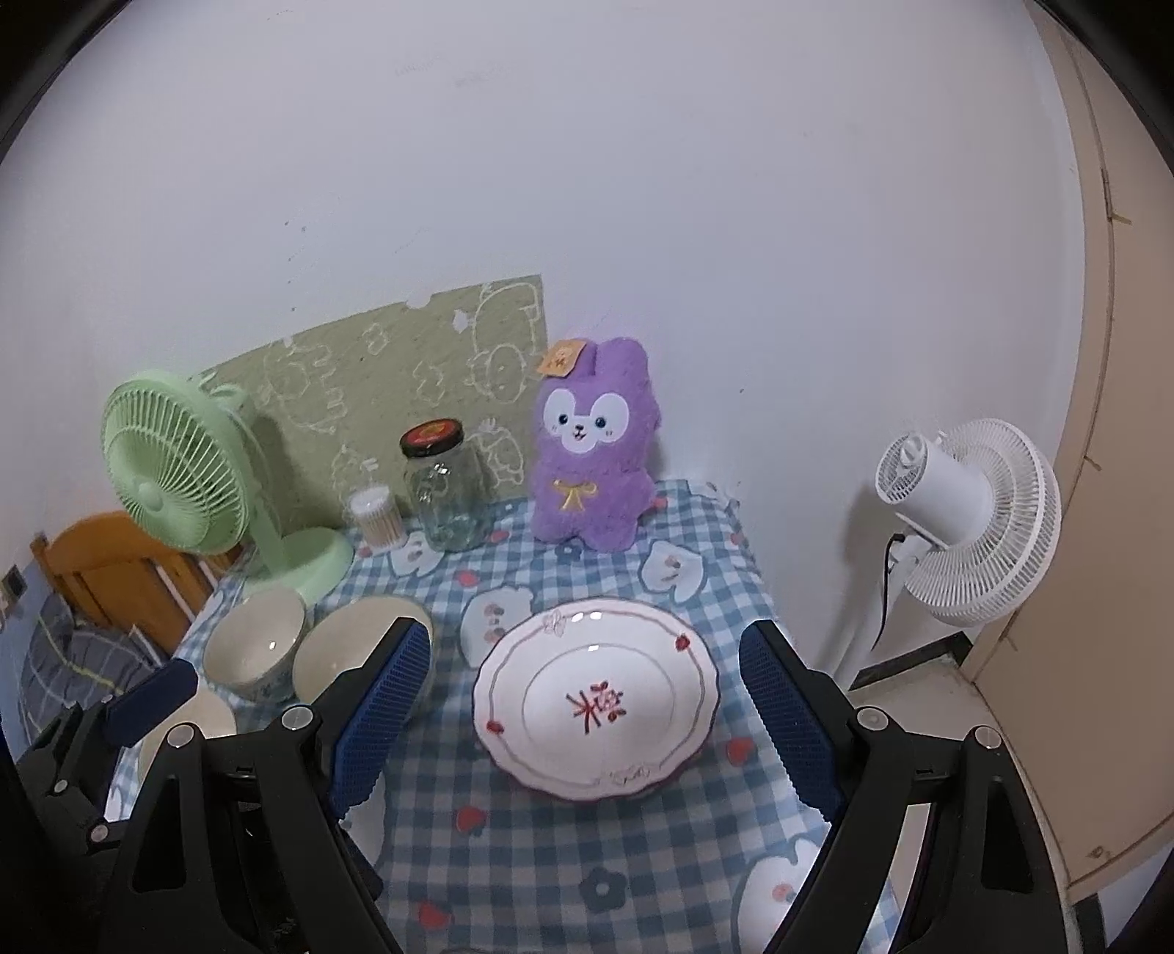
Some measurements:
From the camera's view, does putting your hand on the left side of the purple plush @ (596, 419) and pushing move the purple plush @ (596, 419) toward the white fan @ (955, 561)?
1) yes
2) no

1

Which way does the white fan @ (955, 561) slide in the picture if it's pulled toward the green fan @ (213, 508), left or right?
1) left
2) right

1

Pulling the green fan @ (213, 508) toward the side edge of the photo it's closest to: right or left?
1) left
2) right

1

